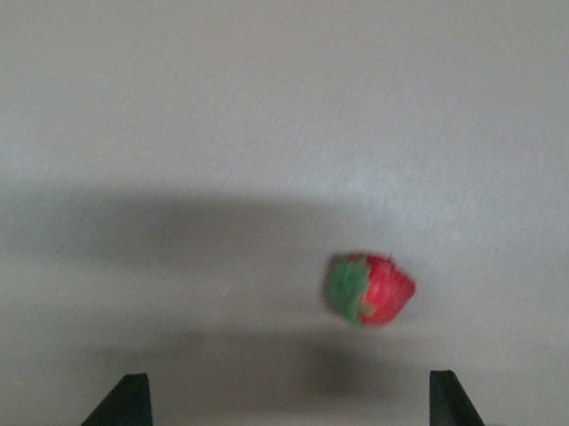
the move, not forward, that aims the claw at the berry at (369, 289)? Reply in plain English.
Getting the TCP in line with the berry at (369, 289) takes 2.9 centimeters right and 2.7 centimeters up.
